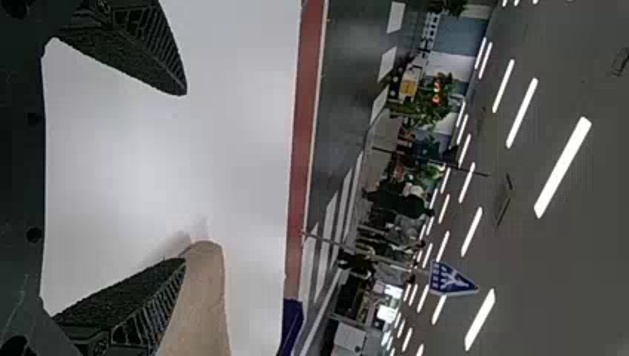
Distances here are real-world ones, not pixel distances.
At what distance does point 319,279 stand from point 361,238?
2.660 m

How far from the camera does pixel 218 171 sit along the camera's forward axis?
418mm

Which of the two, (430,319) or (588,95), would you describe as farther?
(430,319)

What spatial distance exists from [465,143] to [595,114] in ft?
18.681

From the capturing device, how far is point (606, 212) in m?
2.819

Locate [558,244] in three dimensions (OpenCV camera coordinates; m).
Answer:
(2.644, 0.732, 3.446)

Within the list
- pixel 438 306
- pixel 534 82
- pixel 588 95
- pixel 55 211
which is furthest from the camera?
pixel 438 306

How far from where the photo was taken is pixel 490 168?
21.194 feet

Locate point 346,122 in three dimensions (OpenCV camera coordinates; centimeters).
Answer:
(44.1, -75.5, 447.9)

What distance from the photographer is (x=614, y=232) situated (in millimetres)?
2664

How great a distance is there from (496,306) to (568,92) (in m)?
3.030

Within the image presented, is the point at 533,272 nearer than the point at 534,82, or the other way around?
the point at 533,272

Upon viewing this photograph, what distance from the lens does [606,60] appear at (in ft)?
11.248

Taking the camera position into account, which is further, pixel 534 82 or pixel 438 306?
pixel 438 306

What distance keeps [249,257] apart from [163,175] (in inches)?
11.83

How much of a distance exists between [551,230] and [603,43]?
2.170m

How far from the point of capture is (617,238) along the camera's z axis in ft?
8.616

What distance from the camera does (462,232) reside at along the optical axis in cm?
723.3

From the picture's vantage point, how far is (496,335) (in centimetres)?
429.9

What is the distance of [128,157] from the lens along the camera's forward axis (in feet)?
0.913

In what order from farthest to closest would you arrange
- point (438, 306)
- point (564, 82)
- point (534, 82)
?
point (438, 306), point (534, 82), point (564, 82)

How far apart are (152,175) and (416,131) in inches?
379.24

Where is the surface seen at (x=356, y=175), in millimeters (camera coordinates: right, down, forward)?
(830, -16, 6355)
